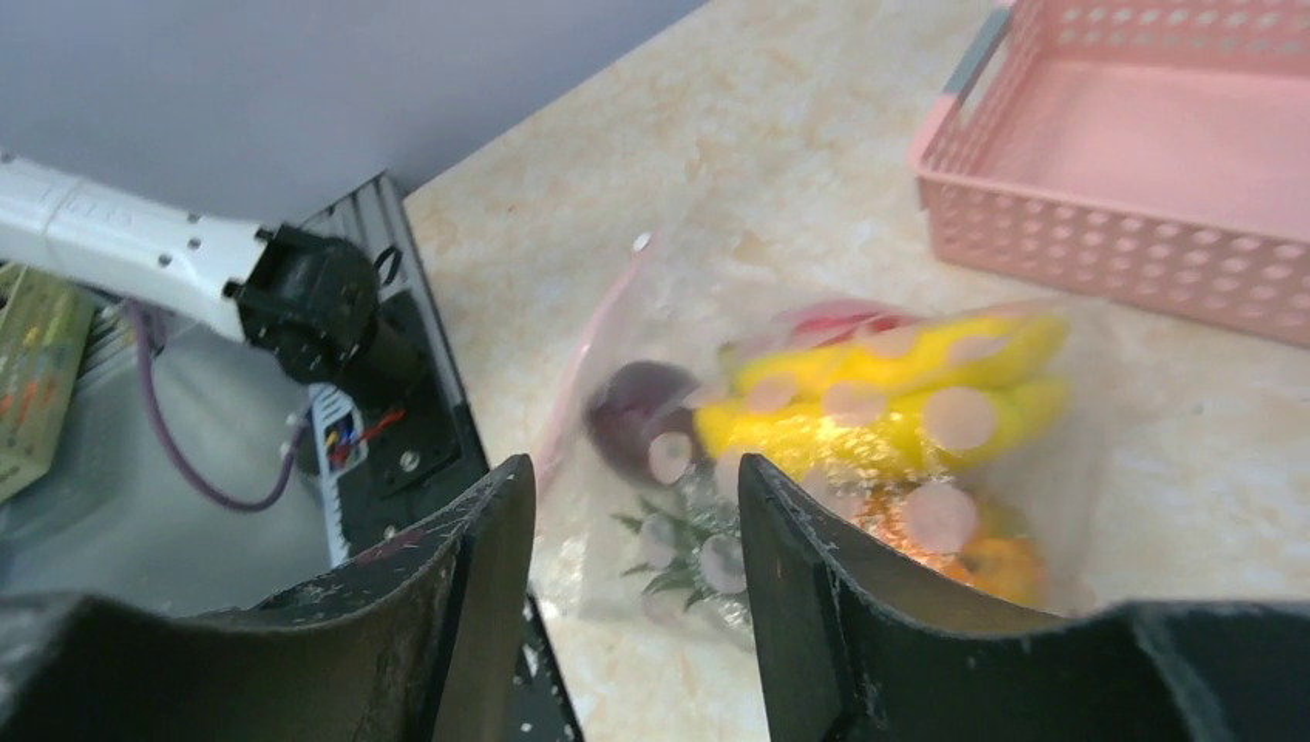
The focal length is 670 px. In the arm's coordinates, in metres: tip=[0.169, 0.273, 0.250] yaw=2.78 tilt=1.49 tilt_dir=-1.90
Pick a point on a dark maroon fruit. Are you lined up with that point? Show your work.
Dark maroon fruit: at (638, 418)
Spot straight below the gripper: (801, 674)
Offset right in the image ≈ -0.061 m
Offset up in the image ≈ 0.118 m
Image right, in the arm's axes = (cos(yaw), sin(yaw)) = (cos(2.78), sin(2.78)) = (-0.935, 0.354)
Image up, in the arm's axes = (-sin(yaw), cos(yaw)) = (-0.354, -0.935)
Move = offset right * image right + offset up * image up = -0.061 * (-0.935, 0.354) + 0.118 * (-0.354, -0.935) = (0.015, -0.132) m
Target = tip + move = (0.169, 0.273) + (0.015, -0.132) = (0.184, 0.141) m
Distance to move = sqrt(0.015^2 + (-0.132)^2) = 0.133 m
Lined up (within 0.02 m)? 0.133 >= 0.02, so no
